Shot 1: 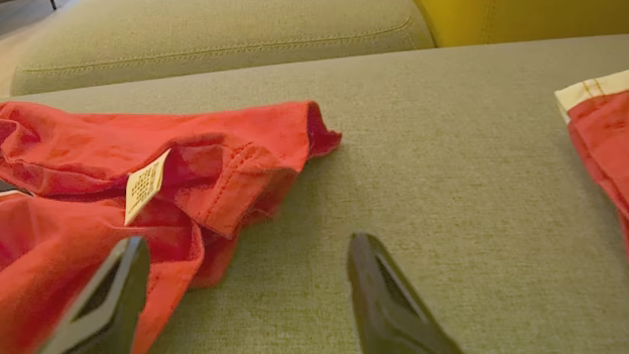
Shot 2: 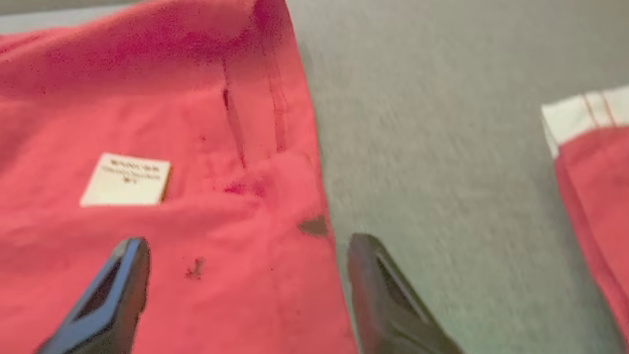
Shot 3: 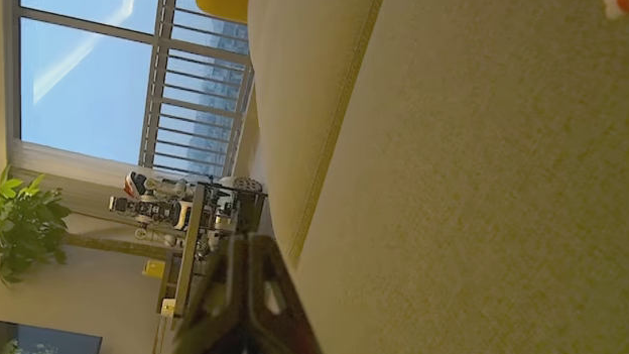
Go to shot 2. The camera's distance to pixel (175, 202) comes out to 5.9 inches.
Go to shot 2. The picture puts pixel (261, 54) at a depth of 9.3 inches.
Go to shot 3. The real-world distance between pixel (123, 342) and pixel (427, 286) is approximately 131.5 inches.
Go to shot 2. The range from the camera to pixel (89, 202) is 6.3 inches.
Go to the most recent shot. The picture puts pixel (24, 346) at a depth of 111.4 inches.
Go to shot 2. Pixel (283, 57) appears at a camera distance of 9.2 inches.
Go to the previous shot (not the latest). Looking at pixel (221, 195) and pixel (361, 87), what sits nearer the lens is pixel (221, 195).
